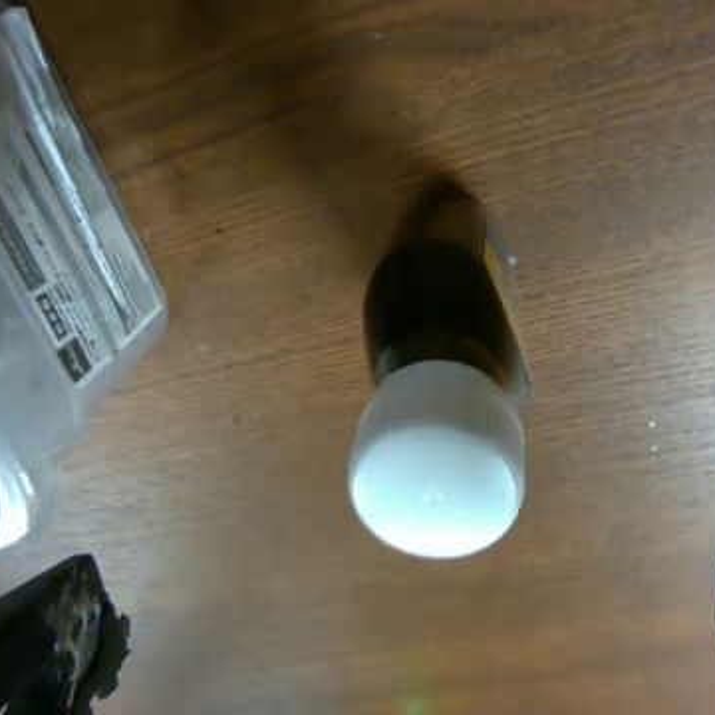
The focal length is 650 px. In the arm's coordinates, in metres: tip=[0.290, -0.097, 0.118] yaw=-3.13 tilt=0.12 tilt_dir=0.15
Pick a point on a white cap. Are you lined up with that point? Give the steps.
White cap: at (437, 449)
Going straight down, the gripper lands at: (396, 520)
Error right in the image ~ 0.006 m
Error up in the image ~ 0.015 m
Image right, in the arm's axes = (cos(yaw), sin(yaw)) = (cos(-3.13), sin(-3.13)) = (-1.000, -0.012)
Image up, in the arm's axes = (-sin(yaw), cos(yaw)) = (0.012, -1.000)
Move = error right * image right + error up * image up = 0.006 * (-1.000, -0.012) + 0.015 * (0.012, -1.000) = (-0.006, -0.015) m
Target = tip + move = (0.290, -0.097) + (-0.006, -0.015) = (0.284, -0.112) m
Length of the move = sqrt((-0.006)**2 + (-0.015)**2) = 0.016 m
Lined up (within 0.02 m)? 0.016 < 0.02, so yes
